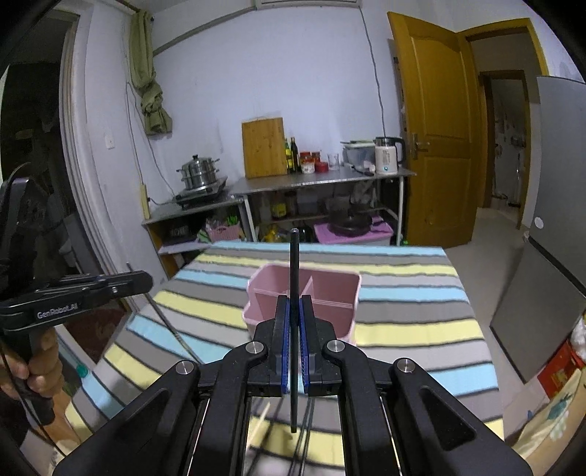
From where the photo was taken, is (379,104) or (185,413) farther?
(379,104)

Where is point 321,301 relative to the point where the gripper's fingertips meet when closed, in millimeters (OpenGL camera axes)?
(37, -34, -148)

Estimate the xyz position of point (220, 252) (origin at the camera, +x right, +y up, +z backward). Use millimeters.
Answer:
(-228, -20, -704)

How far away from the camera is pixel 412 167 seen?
132.8 cm

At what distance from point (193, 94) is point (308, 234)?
1.470 metres

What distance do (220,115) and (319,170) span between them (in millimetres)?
861

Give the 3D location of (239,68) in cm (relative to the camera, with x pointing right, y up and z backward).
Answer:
(-38.8, 133.1, -127.2)

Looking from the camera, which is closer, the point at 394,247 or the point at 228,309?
the point at 228,309

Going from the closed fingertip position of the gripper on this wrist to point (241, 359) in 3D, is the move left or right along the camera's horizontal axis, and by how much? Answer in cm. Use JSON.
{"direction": "left", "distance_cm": 1.9}

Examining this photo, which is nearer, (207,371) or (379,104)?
(207,371)

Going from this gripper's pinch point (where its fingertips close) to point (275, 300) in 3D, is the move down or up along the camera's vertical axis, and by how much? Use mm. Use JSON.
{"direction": "down", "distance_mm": 38}

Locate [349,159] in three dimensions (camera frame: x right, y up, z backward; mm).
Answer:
(429, 640, -1536)

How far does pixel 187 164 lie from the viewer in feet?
4.265

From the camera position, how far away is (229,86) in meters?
1.336

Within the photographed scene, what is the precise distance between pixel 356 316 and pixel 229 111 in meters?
1.646

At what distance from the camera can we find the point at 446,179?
1374 millimetres

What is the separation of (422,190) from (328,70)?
1.135 m

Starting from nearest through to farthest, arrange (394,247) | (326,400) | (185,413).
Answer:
(185,413), (326,400), (394,247)

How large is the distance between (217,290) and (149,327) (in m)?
0.193

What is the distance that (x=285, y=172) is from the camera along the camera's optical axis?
1579 millimetres

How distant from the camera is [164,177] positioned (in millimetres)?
1583

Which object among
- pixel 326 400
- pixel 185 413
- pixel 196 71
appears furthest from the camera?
pixel 196 71

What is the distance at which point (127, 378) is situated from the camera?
0.954 ft

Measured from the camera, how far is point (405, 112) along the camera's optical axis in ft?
3.862

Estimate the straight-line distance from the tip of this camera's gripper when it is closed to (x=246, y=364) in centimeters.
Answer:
6.3

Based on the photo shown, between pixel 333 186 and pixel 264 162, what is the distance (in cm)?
54.3

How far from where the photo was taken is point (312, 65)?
1.283 meters
